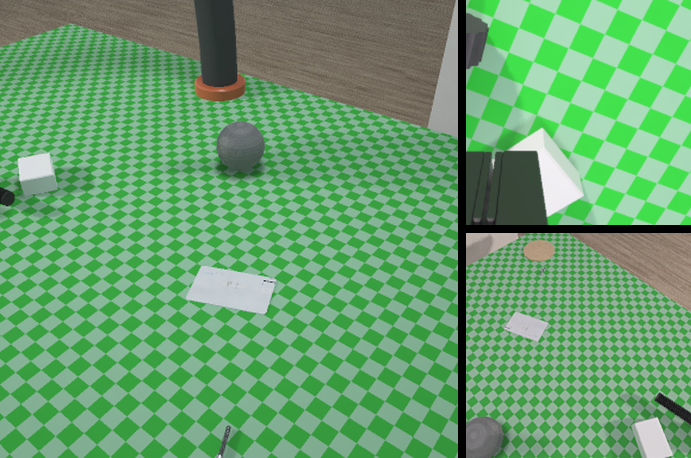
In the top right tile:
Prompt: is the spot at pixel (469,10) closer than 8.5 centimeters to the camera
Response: no

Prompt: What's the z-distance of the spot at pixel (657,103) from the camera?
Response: I'd estimate 25.3 centimeters.

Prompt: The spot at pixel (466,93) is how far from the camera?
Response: About 23.2 centimeters from the camera.

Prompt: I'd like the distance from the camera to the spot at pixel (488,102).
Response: The spot at pixel (488,102) sits about 23.7 centimeters away.

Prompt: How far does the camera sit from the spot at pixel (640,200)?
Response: Its depth is about 28.7 centimeters.

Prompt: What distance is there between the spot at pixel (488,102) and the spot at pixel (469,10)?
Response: My estimate is 6.0 centimeters.

